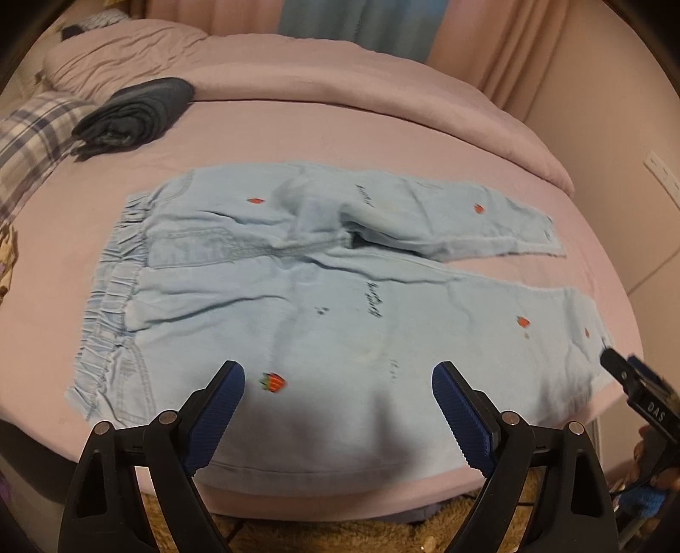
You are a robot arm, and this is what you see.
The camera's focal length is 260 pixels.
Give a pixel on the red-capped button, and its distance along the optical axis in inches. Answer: red-capped button not found
